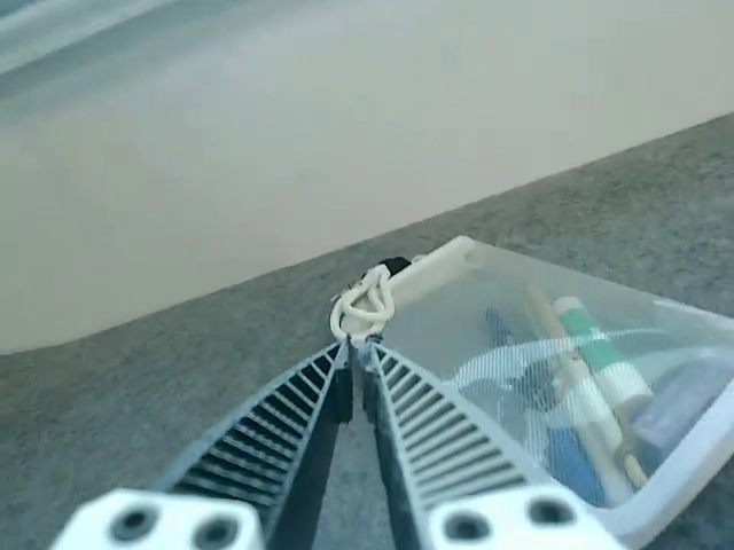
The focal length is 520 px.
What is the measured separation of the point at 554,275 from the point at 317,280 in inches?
8.66

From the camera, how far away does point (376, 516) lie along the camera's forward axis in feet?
0.849

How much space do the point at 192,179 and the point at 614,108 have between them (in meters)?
0.406

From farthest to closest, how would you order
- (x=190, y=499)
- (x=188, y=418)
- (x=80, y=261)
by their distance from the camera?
1. (x=80, y=261)
2. (x=188, y=418)
3. (x=190, y=499)

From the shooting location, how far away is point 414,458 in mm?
93

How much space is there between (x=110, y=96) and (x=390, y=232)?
282 mm

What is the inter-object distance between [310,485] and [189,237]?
1.505 feet

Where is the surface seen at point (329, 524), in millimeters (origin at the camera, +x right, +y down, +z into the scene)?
(-18, 127, 264)

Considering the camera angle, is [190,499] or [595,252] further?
[595,252]

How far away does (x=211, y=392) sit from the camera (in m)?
0.399

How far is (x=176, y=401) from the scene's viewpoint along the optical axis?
0.404 metres

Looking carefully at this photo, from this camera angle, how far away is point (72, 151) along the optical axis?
1.519 ft

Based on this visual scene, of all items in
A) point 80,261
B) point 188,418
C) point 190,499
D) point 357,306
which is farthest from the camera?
point 80,261

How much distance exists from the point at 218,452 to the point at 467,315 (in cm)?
30.3

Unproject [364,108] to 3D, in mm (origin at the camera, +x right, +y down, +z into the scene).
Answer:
(-1, -151, 471)

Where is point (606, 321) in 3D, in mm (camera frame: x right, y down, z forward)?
(150, 29, 325)

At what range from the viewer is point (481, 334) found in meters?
0.355

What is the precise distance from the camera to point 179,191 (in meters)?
0.495

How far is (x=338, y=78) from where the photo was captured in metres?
0.456

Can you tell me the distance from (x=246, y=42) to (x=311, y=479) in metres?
0.413

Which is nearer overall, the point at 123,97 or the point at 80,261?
the point at 123,97

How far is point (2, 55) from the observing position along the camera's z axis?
0.361 metres

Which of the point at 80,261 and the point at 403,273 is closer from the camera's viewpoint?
the point at 403,273
